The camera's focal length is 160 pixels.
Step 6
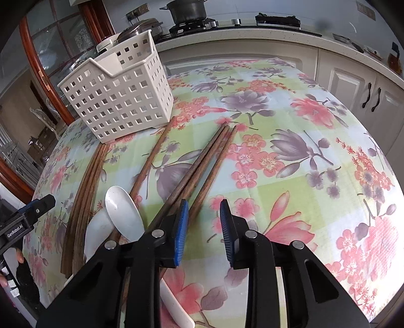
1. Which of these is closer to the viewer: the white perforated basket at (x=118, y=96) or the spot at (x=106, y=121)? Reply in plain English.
The nearer one is the white perforated basket at (x=118, y=96).
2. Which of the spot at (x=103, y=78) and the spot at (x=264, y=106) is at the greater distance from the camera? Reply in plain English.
It would be the spot at (x=264, y=106).
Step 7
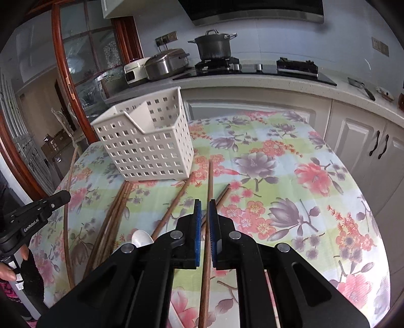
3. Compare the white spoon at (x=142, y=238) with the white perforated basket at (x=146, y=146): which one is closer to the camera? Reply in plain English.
The closer one is the white spoon.
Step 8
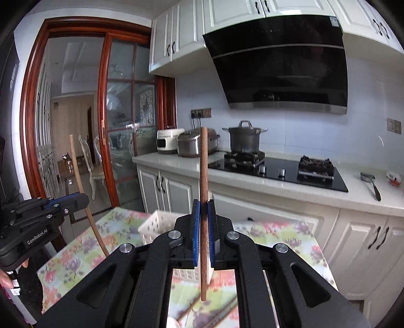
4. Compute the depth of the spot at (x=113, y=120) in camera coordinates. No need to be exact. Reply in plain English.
The camera is 50 in from the spot at (x=113, y=120).
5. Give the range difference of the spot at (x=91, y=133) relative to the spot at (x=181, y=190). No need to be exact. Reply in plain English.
Roughly 127 in farther from the camera.
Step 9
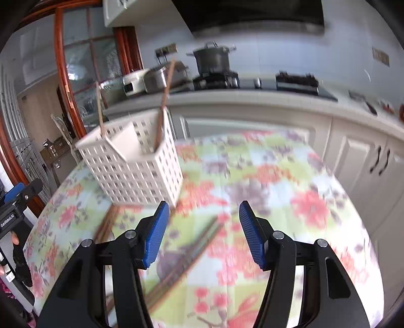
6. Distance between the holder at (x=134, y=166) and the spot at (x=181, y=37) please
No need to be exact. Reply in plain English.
approx 52 in
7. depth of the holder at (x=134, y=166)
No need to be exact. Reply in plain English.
8 in from the camera.
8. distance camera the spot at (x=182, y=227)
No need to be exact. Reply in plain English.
Close to 9 in.
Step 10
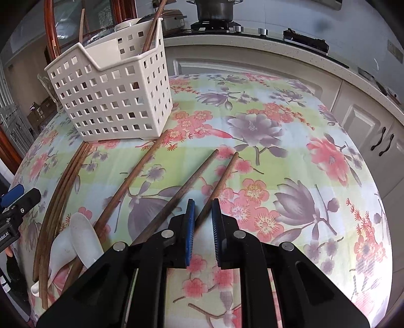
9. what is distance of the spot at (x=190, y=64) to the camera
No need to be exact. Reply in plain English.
Around 22 in.
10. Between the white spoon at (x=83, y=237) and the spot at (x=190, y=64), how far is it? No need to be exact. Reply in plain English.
27 in
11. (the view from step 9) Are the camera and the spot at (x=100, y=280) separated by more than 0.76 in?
Yep.
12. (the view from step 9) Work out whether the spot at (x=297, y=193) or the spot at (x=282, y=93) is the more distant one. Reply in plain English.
My answer is the spot at (x=282, y=93).
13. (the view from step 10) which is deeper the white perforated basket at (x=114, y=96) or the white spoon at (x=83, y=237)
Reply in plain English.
It would be the white perforated basket.
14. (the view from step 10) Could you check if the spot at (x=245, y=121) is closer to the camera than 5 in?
Nope.
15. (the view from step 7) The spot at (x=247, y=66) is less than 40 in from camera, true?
Yep.
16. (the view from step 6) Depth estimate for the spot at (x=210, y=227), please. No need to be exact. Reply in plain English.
That's 5 in.
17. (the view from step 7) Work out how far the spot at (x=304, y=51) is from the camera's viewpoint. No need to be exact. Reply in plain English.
25 in.
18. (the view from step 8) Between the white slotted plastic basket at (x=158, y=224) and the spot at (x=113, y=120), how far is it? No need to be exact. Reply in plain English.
I'd say 52 in.
